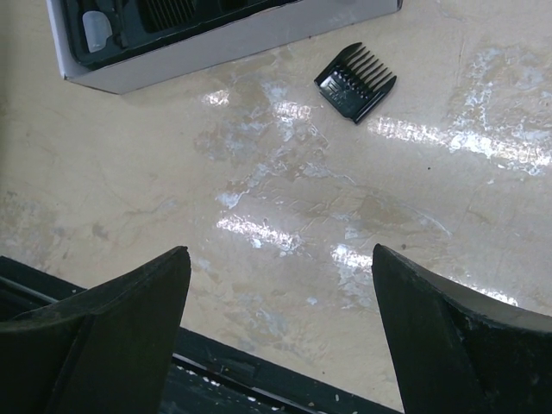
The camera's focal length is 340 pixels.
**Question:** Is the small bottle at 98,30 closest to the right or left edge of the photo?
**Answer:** left

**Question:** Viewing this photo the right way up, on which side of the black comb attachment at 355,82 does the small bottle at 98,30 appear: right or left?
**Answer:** left

